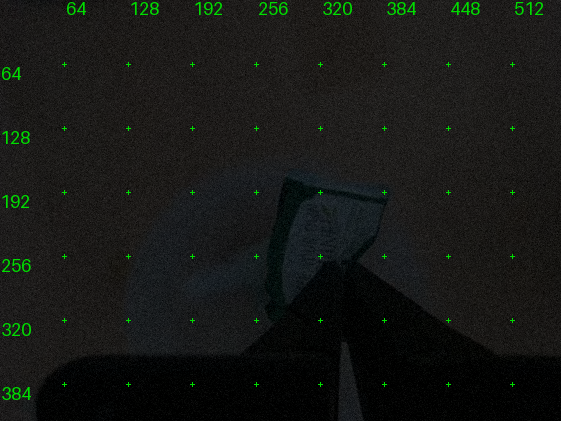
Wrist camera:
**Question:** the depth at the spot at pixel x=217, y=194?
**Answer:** Around 19.3 centimeters.

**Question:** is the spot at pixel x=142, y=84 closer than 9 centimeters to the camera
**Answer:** No.

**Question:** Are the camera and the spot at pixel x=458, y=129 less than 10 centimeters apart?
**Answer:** No.

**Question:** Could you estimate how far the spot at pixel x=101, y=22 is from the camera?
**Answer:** Around 19.4 centimeters.

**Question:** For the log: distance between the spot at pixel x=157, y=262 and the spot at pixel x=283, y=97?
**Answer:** Around 10.5 centimeters.

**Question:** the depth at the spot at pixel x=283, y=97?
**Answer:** Around 19.5 centimeters.

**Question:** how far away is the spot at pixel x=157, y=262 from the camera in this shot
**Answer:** Around 19.1 centimeters.

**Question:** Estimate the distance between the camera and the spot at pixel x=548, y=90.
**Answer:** Around 19.9 centimeters.

